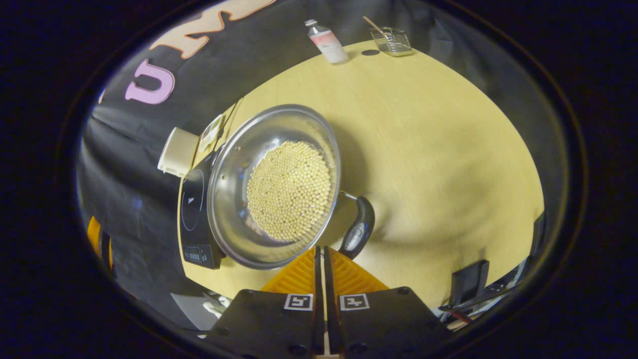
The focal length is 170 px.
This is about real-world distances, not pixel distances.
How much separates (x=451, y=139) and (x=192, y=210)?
1.996 ft

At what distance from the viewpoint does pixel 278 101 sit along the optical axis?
40.3 cm

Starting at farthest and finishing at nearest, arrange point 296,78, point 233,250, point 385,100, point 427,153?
point 296,78, point 385,100, point 233,250, point 427,153

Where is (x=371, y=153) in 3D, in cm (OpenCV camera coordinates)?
(7.7, -4.4, 22.8)

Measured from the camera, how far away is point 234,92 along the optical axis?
507mm

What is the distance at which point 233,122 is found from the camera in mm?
497

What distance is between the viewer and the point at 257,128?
27.6 centimetres

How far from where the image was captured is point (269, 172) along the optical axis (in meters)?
0.29

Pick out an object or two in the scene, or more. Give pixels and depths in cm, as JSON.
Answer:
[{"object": "wooden table", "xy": [433, 149], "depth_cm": 18.3}, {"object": "pot", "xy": [274, 185], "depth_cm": 28.1}]

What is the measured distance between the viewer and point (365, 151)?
0.23 meters

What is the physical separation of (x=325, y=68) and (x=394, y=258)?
516mm

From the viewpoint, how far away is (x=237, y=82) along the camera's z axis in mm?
460

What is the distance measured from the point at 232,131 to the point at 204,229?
363 mm

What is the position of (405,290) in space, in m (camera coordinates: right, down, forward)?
(0.046, 0.066, 0.058)

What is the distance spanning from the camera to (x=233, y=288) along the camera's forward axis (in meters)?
0.28

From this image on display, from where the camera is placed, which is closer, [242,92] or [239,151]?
[239,151]

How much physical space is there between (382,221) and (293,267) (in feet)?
0.44

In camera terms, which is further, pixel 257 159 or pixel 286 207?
pixel 257 159
